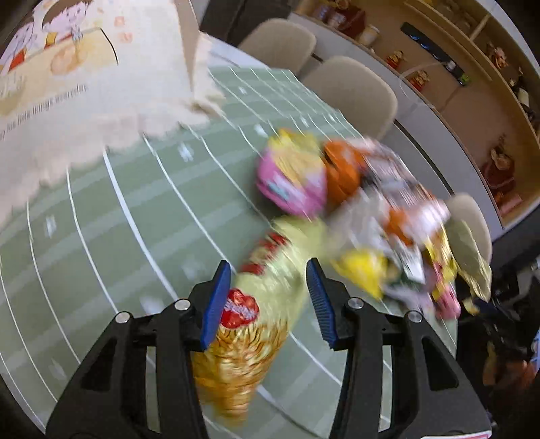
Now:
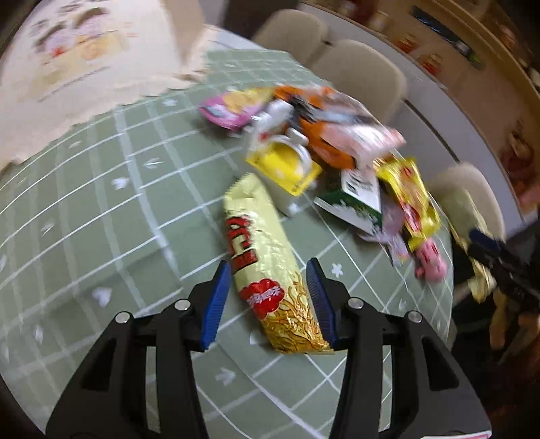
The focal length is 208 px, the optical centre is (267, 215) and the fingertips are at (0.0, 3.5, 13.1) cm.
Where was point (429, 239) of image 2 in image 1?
[447, 286]
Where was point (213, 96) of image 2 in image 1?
[241, 140]
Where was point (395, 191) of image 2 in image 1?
[429, 252]
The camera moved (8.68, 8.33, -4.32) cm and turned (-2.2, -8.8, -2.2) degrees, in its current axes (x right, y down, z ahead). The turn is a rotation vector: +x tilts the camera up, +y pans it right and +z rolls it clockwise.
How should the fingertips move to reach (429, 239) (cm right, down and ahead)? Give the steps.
Match in image 1: (447, 286)
Lens distortion: too large to triangulate
Estimated depth ≈ 21.9 cm
Right of the camera ≈ 22.2 cm
Down from the camera ≈ 3.2 cm
Offset = (right, down, depth) - fingertips = (22.2, 3.2, 21.9) - (0.0, 3.5, 13.1) = (22.2, -0.3, 8.8) cm
If I closed now, would that point be between the fingertips? no
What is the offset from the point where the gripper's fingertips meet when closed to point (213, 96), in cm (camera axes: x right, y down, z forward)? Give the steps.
Match in image 1: (241, 140)
Lens distortion: too large to triangulate
Estimated depth ≈ 25.8 cm
Right of the camera ≈ -7.9 cm
Down from the camera ≈ -17.4 cm
Offset = (right, down, depth) - fingertips = (-7.9, -17.4, 25.8) - (0.0, 3.5, 13.1) = (-7.9, -20.9, 12.7) cm
If I closed now, would that point be between the fingertips? no
